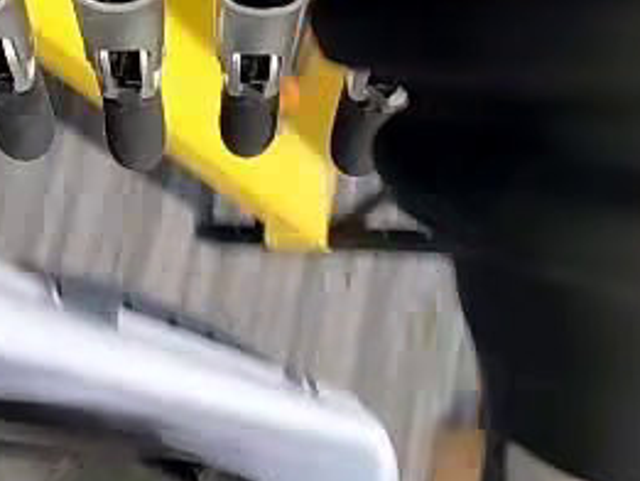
If I'm looking through this camera, how far away is point (x=567, y=214)? No need to be exact.
2 in.
camera to point (x=606, y=202) distance pls
No need to be exact.
2 in.
Point (x=398, y=116) is how far from point (x=594, y=349)?
(a) 1 in
(b) 2 in
(a) 1 in
Please tell me the depth of point (x=398, y=116) as seen from the camera.
(a) 9 in
(b) 3 in
(c) 5 in
(b) 3 in
